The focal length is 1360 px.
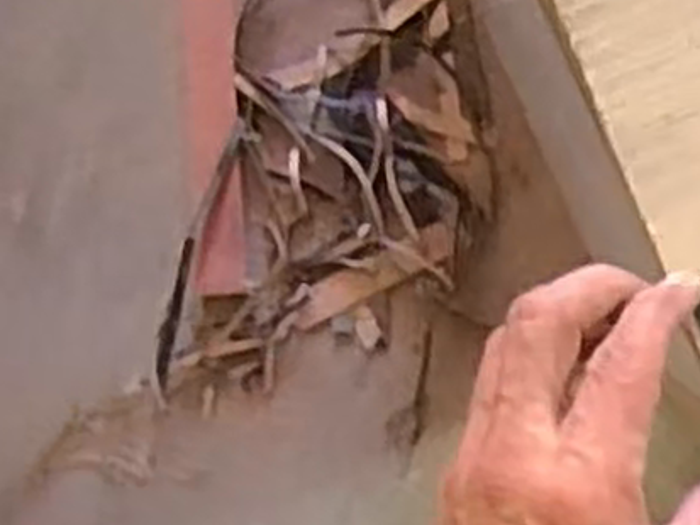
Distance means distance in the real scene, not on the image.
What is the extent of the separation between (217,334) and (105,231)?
5.71 inches

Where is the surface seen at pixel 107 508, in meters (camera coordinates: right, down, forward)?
(-0.219, 0.223, 1.229)

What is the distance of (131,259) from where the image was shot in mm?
1242

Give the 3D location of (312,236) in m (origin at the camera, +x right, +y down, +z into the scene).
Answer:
(-0.033, -0.023, 1.208)

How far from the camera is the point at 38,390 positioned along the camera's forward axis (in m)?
1.245

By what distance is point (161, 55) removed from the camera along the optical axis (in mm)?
1236

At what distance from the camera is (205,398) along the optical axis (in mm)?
1214

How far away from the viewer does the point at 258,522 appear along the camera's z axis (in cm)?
122.7

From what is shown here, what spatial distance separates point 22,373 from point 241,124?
304 mm

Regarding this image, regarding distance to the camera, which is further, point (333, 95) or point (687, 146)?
point (333, 95)

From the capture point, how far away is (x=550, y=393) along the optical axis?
395mm

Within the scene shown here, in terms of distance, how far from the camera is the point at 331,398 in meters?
1.219

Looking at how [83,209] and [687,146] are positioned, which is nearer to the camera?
[687,146]

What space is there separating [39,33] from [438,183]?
396 mm

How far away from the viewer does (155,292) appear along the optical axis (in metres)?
1.242

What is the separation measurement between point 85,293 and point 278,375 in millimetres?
194

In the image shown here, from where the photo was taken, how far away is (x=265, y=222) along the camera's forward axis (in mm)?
1208

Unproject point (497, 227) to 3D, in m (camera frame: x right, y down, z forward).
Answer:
(0.131, -0.031, 1.210)

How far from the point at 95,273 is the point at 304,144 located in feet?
0.740
